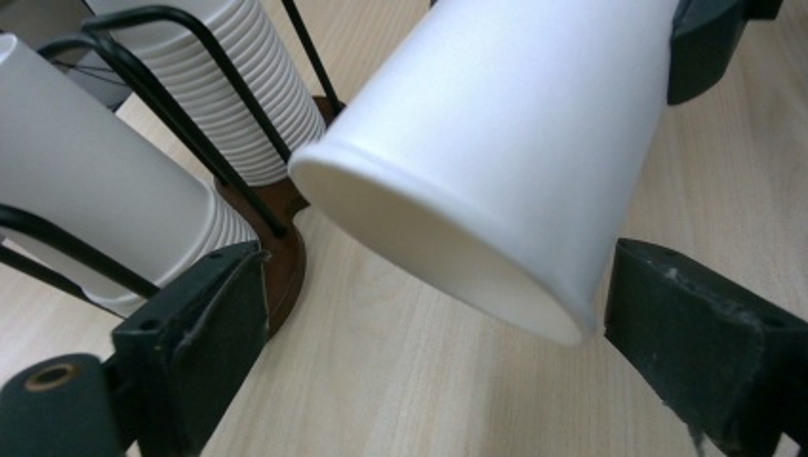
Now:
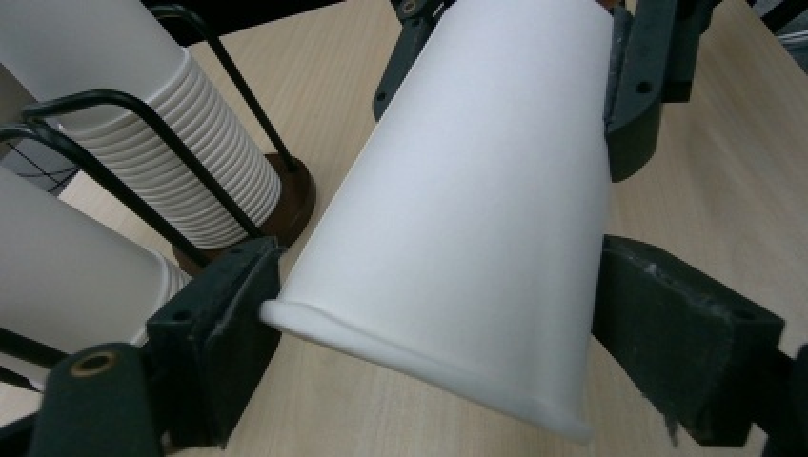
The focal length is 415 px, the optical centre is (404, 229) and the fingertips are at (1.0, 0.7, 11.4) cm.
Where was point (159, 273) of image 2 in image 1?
[205, 203]
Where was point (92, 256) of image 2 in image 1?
[146, 175]
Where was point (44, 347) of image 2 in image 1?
[102, 255]
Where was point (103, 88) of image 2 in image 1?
[163, 5]
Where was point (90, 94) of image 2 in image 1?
[149, 9]
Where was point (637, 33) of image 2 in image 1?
out of view
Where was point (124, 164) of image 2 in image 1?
[180, 88]
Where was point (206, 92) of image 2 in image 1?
[261, 21]
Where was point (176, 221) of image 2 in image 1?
[224, 154]
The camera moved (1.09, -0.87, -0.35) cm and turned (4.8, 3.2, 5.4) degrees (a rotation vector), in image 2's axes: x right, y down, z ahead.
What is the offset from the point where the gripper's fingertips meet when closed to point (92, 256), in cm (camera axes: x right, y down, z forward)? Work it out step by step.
In image 1: (146, 175)
Lens distortion: small
With the camera's turn undone = (146, 175) rotated by (-4.8, -3.2, -5.4) degrees = (112, 235)
Shift in y = 235 − 256 = -21 px
Pixels from centre = 235 − 229 = 6 px
Depth = (focal length × move down − pixels from centre × move ahead) / shift = (415 × (-0.87) − 6 × (-0.35)) / (-21) = (-361.05 − (-2.1)) / (-21) = -358.95 / (-21) = 17.1 cm
Right of the camera = (x − centre x) × depth / focal length = (92 − 404) × 17.1 / 415 = -12.9 cm
Down from the camera = (y − centre y) × depth / focal length = (256 − 229) × 17.1 / 415 = 1.1 cm
Offset = (right, down, depth) − fingertips = (-12.9, 1.1, 17.1) − (1.0, 0.7, 11.4) = (-13.9, 0.4, 5.7) cm
Would the fingertips close on that exact spot? no
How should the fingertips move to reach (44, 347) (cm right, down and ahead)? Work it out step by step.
In image 1: (102, 255)
Lens distortion: small
With the camera's turn undone = (102, 255) rotated by (-4.8, -3.2, -5.4) degrees = (67, 323)
Shift in y = 323 − 347 = -24 px
Pixels from centre = 323 − 229 = 94 px
Depth = (focal length × move down − pixels from centre × move ahead) / shift = (415 × (-0.87) − 94 × (-0.35)) / (-24) = (-361.05 − (-32.9)) / (-24) = -328.15 / (-24) = 13.7 cm
Right of the camera ≈ -12.0 cm
Down from the camera ≈ 4.0 cm
Offset = (right, down, depth) − fingertips = (-12.0, 4.0, 13.7) − (1.0, 0.7, 11.4) = (-13.0, 3.3, 2.3) cm
Would the fingertips close on that exact spot? no
